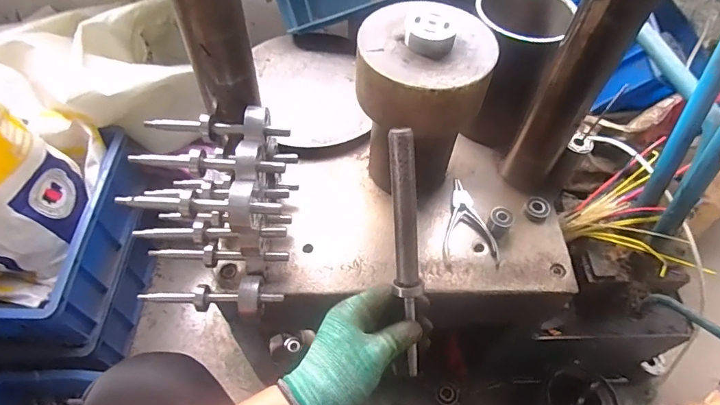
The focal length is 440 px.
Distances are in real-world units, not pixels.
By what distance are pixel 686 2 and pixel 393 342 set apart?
1.115 m

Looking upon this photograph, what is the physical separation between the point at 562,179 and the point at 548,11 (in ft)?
0.750

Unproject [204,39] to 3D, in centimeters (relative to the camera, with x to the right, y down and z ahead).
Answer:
(-14.9, -15.6, 43.4)

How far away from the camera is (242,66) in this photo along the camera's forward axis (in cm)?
48.4

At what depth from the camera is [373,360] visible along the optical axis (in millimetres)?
392

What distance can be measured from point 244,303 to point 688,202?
0.566 metres

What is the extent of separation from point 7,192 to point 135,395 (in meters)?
0.456

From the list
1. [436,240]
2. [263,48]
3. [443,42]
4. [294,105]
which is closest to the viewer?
[443,42]

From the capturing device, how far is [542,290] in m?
0.554

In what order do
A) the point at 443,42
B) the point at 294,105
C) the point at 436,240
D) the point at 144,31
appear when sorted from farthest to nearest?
1. the point at 144,31
2. the point at 294,105
3. the point at 436,240
4. the point at 443,42

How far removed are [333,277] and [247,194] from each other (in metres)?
0.176

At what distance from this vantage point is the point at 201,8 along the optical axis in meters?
0.410

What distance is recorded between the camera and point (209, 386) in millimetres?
502

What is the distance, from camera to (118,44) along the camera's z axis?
903 mm

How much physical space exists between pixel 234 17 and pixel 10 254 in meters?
0.641

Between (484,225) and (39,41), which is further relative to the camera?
(39,41)

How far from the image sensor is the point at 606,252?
691 mm

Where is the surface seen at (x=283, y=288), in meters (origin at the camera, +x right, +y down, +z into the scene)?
(-0.093, 0.107, 0.544)

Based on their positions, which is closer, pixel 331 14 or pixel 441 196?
pixel 441 196

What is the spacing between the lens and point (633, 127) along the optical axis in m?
0.730

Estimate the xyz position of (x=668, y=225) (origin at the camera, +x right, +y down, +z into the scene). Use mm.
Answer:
(424, 33, 607)

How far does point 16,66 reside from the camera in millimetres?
841

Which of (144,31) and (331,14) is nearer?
(331,14)
